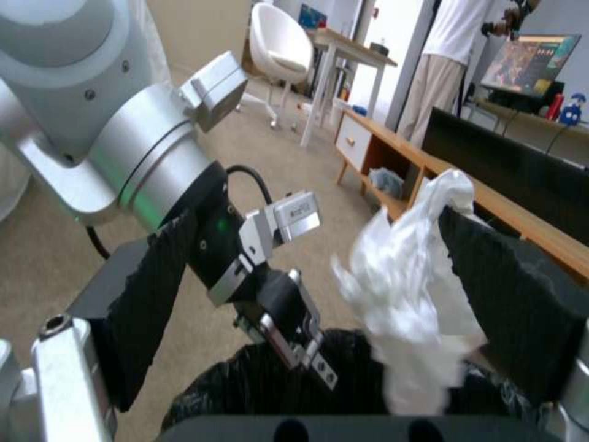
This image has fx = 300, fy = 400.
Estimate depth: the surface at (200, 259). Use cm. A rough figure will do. Around 21 centimeters
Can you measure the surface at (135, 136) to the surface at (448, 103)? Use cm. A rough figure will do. Around 237 centimeters
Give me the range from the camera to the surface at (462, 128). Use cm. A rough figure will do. Around 150 centimeters
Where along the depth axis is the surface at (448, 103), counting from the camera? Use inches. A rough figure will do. Around 84 inches
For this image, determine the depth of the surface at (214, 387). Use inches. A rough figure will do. Around 8 inches
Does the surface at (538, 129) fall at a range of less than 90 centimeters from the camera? No
